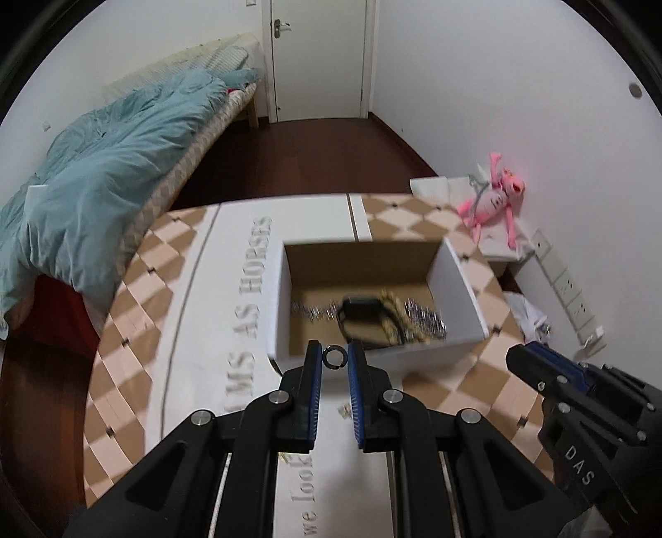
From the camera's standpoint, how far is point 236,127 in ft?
6.25

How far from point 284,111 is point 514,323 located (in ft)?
7.93

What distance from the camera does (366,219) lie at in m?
0.38

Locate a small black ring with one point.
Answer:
(334, 356)

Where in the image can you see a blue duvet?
(104, 166)

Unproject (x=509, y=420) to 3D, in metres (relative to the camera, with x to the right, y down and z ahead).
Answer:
(0.192, 0.151, 0.195)

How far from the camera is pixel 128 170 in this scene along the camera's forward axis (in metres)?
0.35

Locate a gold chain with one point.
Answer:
(405, 320)

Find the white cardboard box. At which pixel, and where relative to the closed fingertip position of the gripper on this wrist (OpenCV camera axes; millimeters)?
[459,269], offset (126, -47, 99)

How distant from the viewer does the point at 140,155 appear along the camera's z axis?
38.2 centimetres

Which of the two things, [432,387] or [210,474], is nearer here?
[210,474]

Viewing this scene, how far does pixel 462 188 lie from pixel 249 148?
4.798 ft

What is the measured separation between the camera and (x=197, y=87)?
0.89 metres

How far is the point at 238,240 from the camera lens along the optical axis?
1.152 feet

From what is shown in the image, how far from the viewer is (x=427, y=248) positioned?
0.27 meters

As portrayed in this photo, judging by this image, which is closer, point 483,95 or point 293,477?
point 293,477

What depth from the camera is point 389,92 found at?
153.9 cm

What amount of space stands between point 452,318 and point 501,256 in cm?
63.2

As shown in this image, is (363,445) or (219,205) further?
(219,205)

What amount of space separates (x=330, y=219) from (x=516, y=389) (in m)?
0.35

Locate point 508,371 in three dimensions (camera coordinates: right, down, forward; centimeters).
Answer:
(20.4, 10.5, 23.0)
